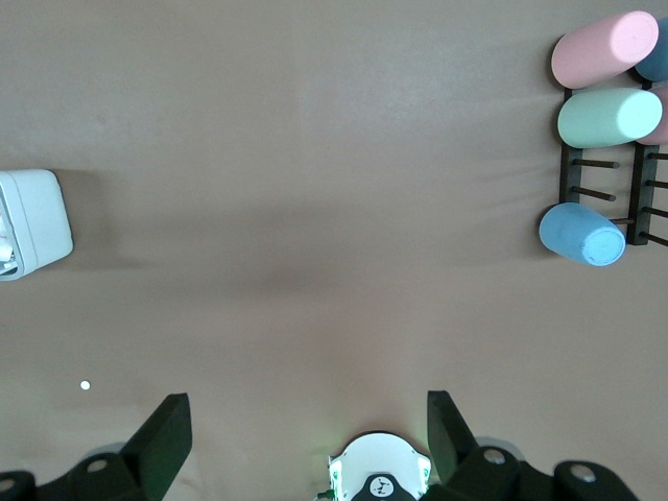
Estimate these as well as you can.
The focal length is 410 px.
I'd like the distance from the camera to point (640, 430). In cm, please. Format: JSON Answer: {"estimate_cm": 71.1}
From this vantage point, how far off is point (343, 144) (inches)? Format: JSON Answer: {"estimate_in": 23.8}
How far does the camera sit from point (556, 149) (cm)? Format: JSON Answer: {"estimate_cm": 58.9}
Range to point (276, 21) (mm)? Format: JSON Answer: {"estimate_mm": 562}
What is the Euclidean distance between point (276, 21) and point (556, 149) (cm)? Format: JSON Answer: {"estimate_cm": 44.4}
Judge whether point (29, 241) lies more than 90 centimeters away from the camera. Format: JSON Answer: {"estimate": false}
